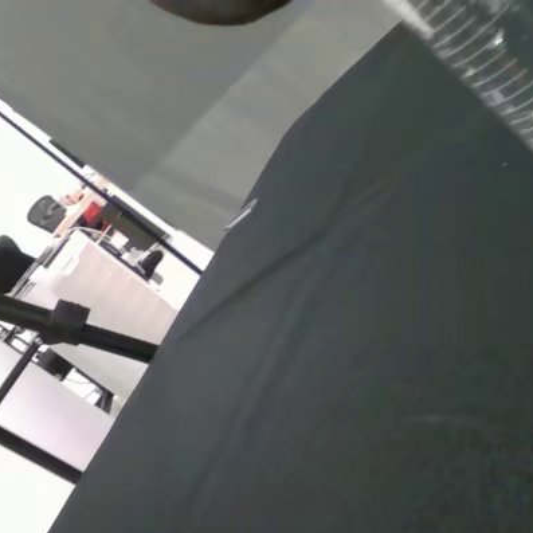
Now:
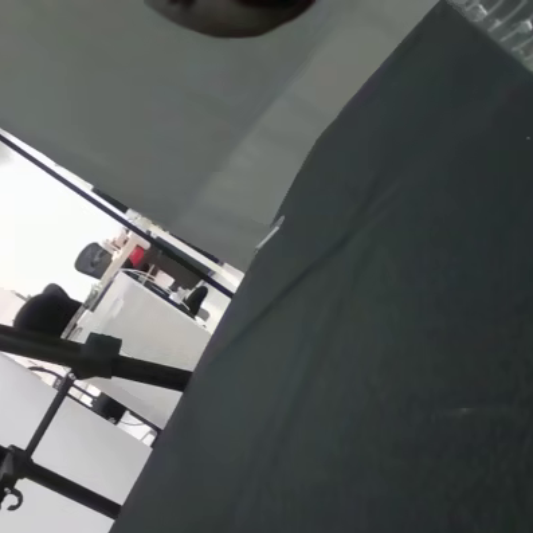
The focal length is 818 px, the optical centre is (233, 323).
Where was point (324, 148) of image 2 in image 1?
[299, 134]
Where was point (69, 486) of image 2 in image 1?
[22, 446]
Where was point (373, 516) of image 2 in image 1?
[345, 507]
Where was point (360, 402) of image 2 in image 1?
[334, 398]
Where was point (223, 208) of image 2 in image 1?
[185, 175]
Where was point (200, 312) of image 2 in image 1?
[154, 276]
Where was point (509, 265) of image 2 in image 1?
[482, 285]
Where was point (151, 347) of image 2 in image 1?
[103, 307]
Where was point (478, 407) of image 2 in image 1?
[448, 417]
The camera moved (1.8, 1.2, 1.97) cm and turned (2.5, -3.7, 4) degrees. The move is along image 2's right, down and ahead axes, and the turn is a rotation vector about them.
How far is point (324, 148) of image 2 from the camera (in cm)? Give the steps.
In image 1: (299, 134)
Lens distortion: small
Corrected for the turn = (299, 134) rotated by (-2.5, 3.7, -4) degrees = (340, 164)
Disparity in x = 340 - 324 = 16 px
Pixels from centre = 340 - 233 = 107 px
Depth = (focal length · move right - pixels from centre · move ahead) / disparity = (818 · 1.8 - 107 · 1.97) / 16 = (1472.4 - 210.79) / 16 = 1261.61 / 16 = 78.9 cm
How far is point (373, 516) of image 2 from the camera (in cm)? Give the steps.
In image 1: (345, 507)
Lens distortion: small
Corrected for the turn = (345, 507) rotated by (-2.5, 3.7, -4) degrees = (415, 537)
Disparity in x = 415 - 373 = 42 px
Pixels from centre = 415 - 233 = 182 px
Depth = (focal length · move right - pixels from centre · move ahead) / disparity = (818 · 1.8 - 182 · 1.97) / 42 = (1472.4 - 358.54) / 42 = 1113.86 / 42 = 26.5 cm
